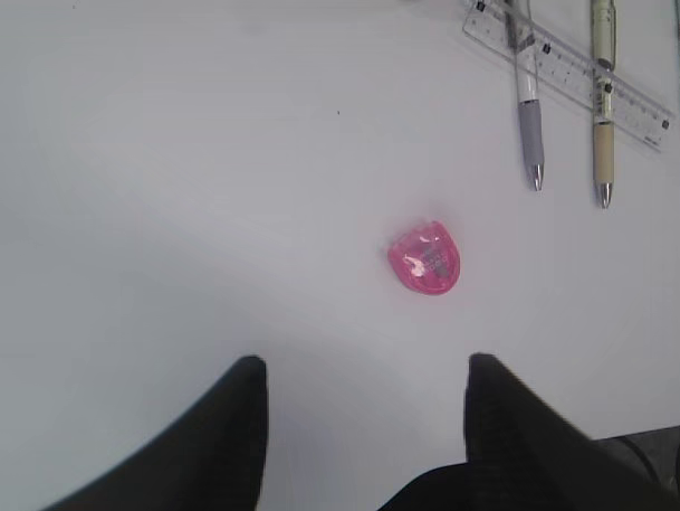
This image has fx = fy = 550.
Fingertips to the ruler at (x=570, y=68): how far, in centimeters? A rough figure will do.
31
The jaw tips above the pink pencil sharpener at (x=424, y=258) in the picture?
no
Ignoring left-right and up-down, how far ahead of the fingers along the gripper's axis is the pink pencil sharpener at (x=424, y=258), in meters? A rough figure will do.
0.19
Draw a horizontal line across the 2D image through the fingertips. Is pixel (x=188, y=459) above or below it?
below
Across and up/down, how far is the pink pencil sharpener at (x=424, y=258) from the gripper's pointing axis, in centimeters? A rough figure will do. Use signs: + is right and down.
3, 5
